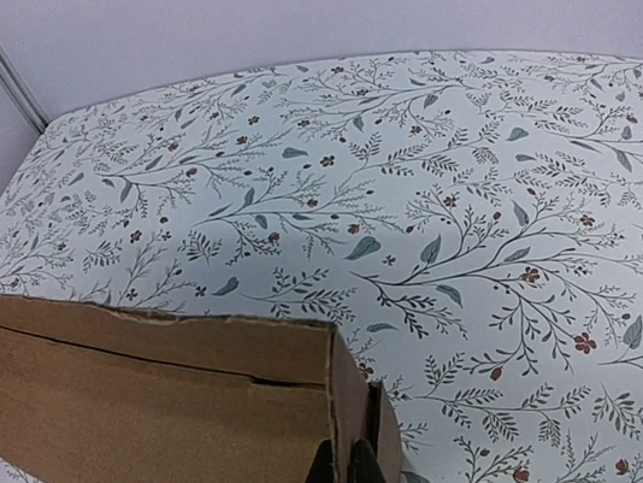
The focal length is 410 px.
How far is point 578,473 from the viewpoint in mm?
218

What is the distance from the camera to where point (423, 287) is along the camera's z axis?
1.098ft

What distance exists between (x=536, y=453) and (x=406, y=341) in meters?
0.134

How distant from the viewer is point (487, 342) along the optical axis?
0.966ft

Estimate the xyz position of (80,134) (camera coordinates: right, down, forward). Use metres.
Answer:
(-0.432, -0.191, 0.632)

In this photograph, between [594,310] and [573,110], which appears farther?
[573,110]

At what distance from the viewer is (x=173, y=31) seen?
1.849 feet

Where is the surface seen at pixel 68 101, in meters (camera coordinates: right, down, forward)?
(-0.512, -0.280, 0.688)

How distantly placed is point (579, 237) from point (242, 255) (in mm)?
321

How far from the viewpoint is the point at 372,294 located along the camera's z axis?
0.341 m

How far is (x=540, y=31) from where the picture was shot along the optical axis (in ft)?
1.600

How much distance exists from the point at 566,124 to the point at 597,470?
37.3 centimetres

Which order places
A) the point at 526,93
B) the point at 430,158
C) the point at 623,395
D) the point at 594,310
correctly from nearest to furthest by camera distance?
the point at 623,395 < the point at 594,310 < the point at 430,158 < the point at 526,93

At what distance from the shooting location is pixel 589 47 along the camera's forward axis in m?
0.485

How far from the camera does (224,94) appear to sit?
1.910 ft

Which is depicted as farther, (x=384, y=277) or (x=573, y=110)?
(x=573, y=110)
